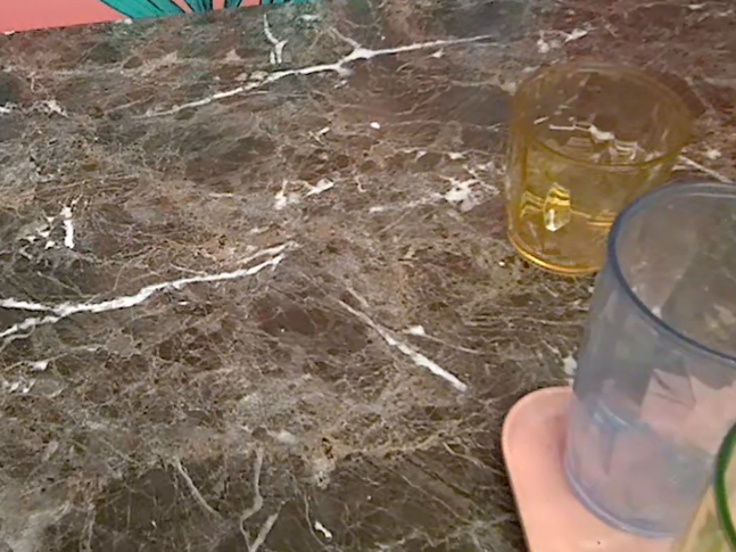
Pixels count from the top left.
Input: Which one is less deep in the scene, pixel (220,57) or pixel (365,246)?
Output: Pixel (365,246).
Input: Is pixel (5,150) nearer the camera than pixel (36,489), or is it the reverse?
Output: Pixel (36,489).
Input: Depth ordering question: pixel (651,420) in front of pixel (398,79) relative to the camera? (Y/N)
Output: Y.
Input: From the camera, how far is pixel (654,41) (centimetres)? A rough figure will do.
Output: 65 centimetres.
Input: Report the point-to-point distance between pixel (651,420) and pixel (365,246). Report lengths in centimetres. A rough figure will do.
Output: 21 centimetres.
